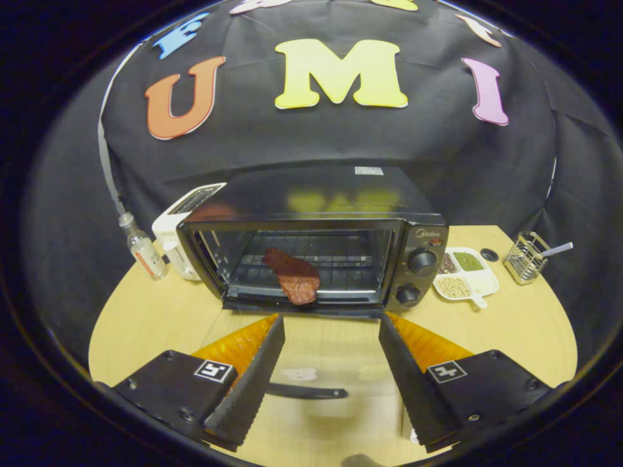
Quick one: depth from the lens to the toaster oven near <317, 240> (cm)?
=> around 42.4 centimetres
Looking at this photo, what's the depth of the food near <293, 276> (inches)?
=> around 12.1 inches
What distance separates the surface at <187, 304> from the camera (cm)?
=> around 34.8 centimetres
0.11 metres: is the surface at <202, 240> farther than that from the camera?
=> yes
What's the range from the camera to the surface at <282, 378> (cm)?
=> around 21.8 centimetres
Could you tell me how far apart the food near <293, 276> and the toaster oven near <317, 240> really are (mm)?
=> around 135 millimetres
